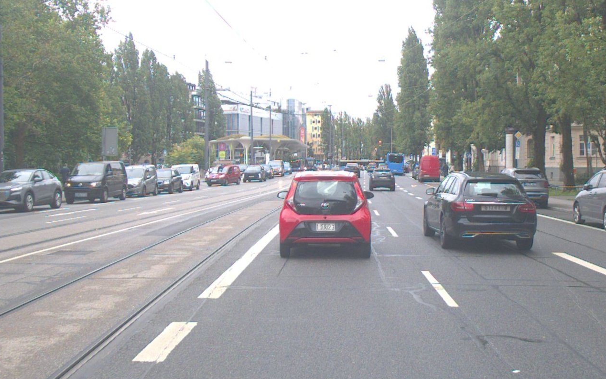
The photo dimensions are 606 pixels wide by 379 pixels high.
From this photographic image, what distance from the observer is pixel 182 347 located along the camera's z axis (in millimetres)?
6698

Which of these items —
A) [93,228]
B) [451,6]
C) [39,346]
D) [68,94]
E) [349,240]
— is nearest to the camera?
[39,346]

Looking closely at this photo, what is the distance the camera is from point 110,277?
11.0 m

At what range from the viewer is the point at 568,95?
35.9 m

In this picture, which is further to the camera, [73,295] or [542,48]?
[542,48]

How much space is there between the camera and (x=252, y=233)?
719 inches

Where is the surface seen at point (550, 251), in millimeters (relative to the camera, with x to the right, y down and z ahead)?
(4778, 1136, 14727)

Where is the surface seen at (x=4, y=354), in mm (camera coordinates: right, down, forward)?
(-2407, 1269, 6408)

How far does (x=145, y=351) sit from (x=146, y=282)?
4.11 metres

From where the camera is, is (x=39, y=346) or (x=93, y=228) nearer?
(x=39, y=346)

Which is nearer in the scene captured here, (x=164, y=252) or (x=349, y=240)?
(x=349, y=240)

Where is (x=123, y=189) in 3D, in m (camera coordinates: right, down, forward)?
(-9.27, 0.02, 40.56)

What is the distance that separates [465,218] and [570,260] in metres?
1.94

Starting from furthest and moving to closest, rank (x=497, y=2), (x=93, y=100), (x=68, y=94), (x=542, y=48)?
1. (x=93, y=100)
2. (x=68, y=94)
3. (x=497, y=2)
4. (x=542, y=48)

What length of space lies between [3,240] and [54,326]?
1047cm

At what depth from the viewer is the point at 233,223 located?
21.5 metres

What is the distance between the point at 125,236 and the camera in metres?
17.4

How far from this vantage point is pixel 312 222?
12.8 metres

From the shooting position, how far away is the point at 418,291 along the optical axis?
9778 millimetres

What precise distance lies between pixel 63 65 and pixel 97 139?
25.2 feet

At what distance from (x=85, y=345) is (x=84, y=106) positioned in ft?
218

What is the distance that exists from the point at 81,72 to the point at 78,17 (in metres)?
8.57

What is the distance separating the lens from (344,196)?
13.0m
